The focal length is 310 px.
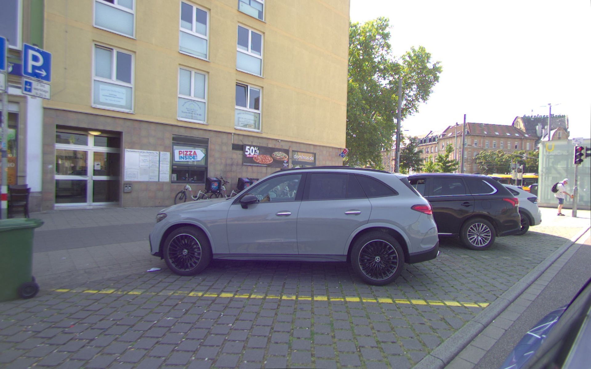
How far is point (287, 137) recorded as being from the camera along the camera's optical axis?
1671 cm

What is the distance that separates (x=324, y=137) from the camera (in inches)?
735

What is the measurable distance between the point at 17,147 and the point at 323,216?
35.0 ft

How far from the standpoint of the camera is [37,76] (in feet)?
14.2

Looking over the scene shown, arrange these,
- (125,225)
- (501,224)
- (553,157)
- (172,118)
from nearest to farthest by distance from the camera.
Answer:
(501,224)
(125,225)
(172,118)
(553,157)

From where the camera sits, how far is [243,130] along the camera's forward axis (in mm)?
14836

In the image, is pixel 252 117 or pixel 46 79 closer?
pixel 46 79

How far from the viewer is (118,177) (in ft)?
40.7

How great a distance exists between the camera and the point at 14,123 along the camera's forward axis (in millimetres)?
10347

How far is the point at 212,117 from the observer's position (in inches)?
540

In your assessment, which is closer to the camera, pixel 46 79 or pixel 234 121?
pixel 46 79

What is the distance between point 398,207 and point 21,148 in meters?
11.4

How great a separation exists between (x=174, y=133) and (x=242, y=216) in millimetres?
9468

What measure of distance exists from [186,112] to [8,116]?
5.80 meters

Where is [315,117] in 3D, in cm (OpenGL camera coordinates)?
(144, 360, -1814)

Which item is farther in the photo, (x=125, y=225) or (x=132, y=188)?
(x=132, y=188)

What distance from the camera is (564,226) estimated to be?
10.4 meters

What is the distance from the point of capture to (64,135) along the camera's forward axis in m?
13.7

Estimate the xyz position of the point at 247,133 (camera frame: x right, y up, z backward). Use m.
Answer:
(-2.15, 2.24, -14.93)

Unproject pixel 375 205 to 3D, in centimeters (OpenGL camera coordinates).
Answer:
(118, -33, -433)

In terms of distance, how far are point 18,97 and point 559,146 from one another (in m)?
27.3

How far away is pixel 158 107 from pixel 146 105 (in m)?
0.41

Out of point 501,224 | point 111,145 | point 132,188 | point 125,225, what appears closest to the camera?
point 501,224
